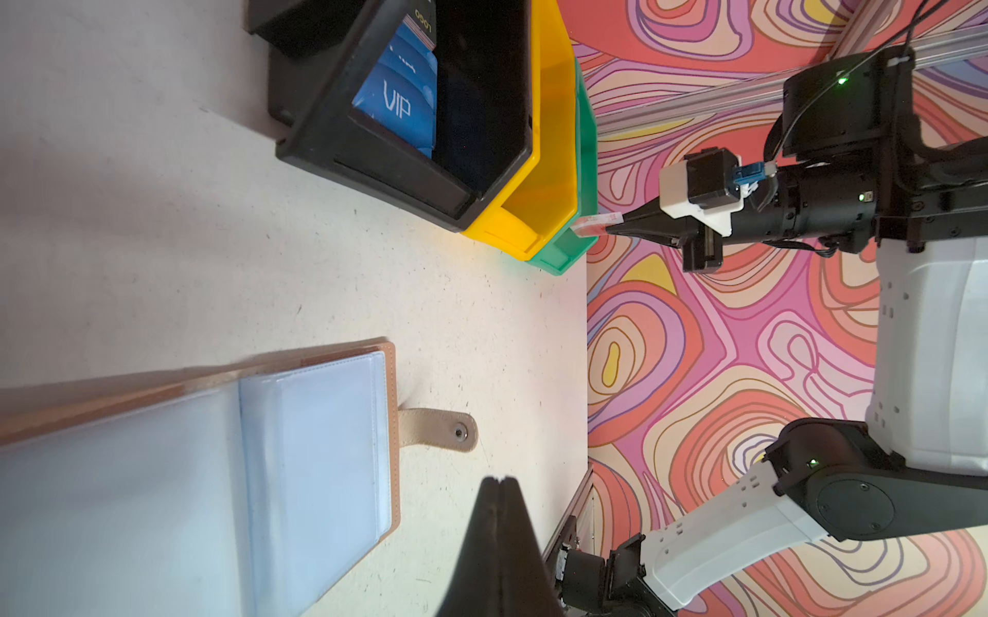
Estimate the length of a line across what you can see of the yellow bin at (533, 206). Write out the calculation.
True span ~ 18.8 cm
Edge pixels: (510, 254), (571, 46)
Span in pixels = sqrt((571 - 510)**2 + (254 - 46)**2) = 217 px
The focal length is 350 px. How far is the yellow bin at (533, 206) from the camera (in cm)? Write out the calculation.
Distance = focal length * true span / span in pixels = 350 * 18.8 / 217 = 30.3 cm
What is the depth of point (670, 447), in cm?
71.8
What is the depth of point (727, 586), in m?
0.674
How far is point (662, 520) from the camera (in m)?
0.717
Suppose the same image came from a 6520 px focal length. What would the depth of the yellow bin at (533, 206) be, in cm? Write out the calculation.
Distance = focal length * true span / span in pixels = 6520 * 18.8 / 217 = 564.9 cm
